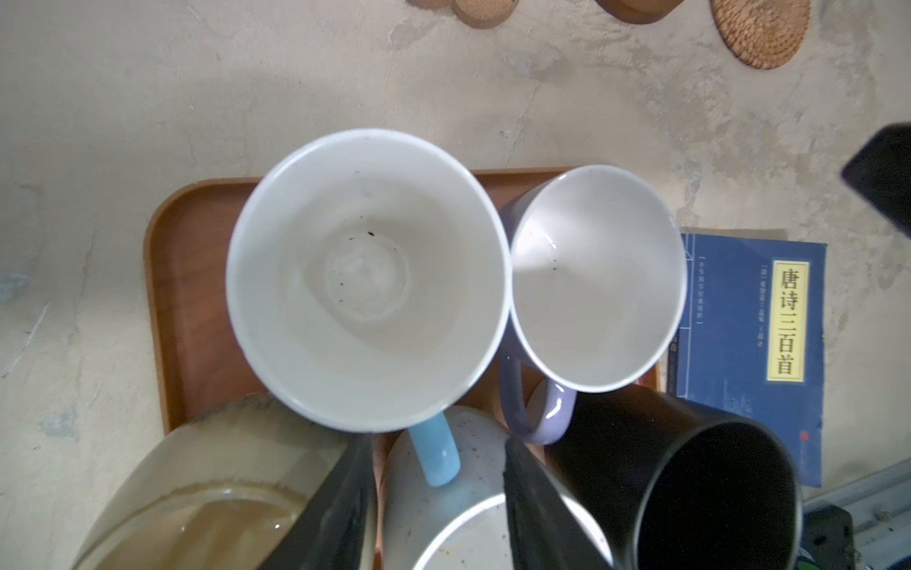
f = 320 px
The estimated width of the light blue cup @ (368,281) is 8.1 centimetres.
The light blue cup @ (368,281) appears at a camera distance of 18.3 centimetres.
In the real scene, the woven coaster @ (760,26) and the light blue cup @ (368,281) are separated by 37.4 centimetres, point to point.
